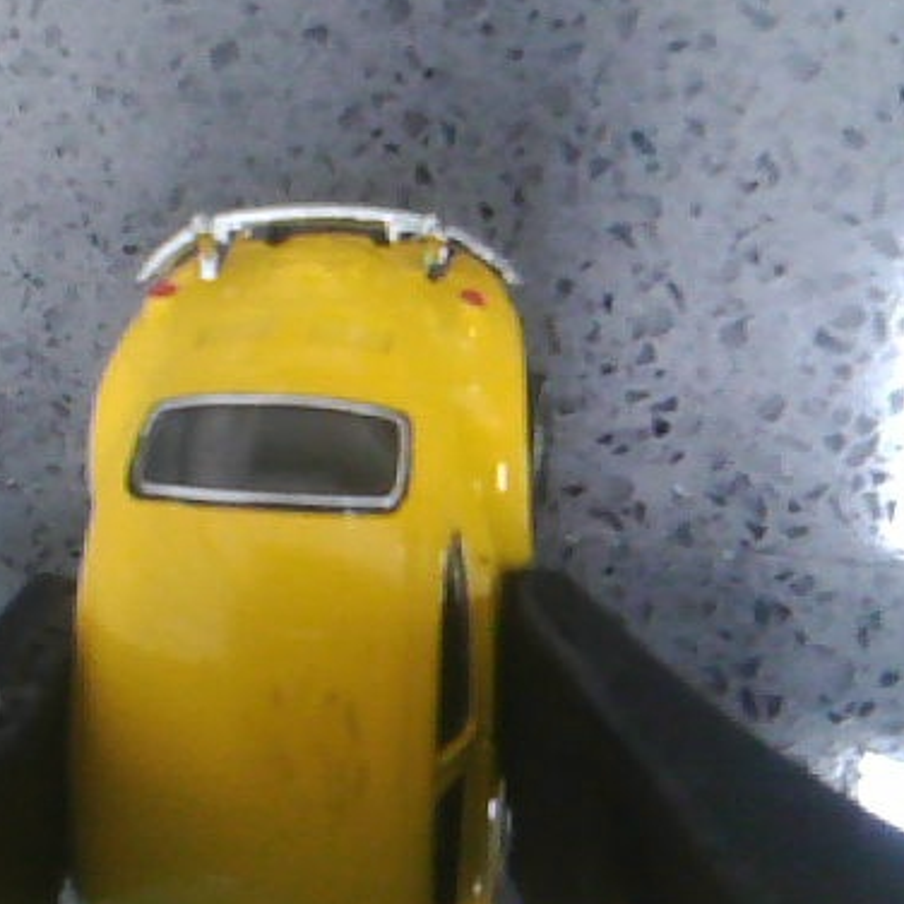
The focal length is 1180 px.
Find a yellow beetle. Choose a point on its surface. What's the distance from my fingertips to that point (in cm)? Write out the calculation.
Where the fingertips would meet: pixel (290, 721), depth ~ 11.6 cm
Yellow beetle: pixel (311, 462), depth ~ 10.4 cm
Forward = object depth - fingertip depth = 10.4 - 11.6 = -1.2 cm
Right of the fingertips ~ 0.2 cm
Down from the fingertips ~ -2.6 cm
Straight-line distance = sqrt(forward**2 + right**2 + down**2) = sqrt((-1.2)**2 + 0.2**2 + (-2.6)**2) = 2.9 cm
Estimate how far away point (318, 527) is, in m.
0.101
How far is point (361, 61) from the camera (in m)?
0.136
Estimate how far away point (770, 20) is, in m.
0.123
